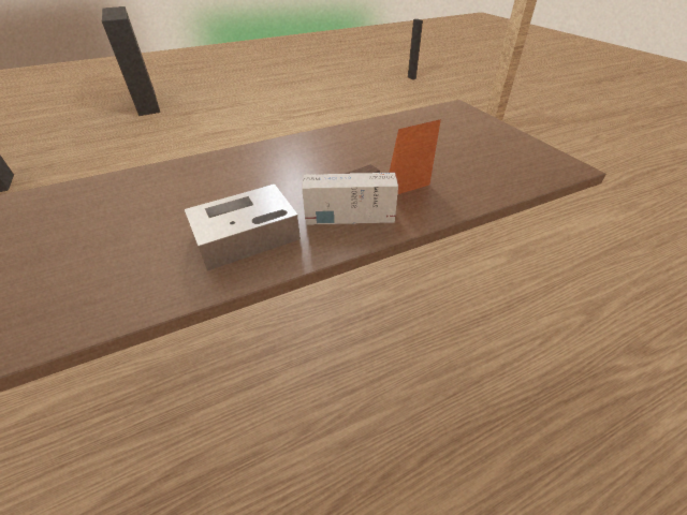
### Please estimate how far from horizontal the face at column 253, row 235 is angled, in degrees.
90 deg

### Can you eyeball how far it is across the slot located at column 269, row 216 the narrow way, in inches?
1 inch

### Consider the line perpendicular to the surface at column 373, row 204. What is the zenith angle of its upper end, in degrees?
90 deg

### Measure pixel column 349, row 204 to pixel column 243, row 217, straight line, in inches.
8 inches

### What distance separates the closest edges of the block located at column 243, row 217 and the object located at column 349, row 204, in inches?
1 inch

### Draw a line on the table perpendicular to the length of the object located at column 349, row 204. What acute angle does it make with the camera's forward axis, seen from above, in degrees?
1 deg

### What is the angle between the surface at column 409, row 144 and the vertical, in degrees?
0 deg

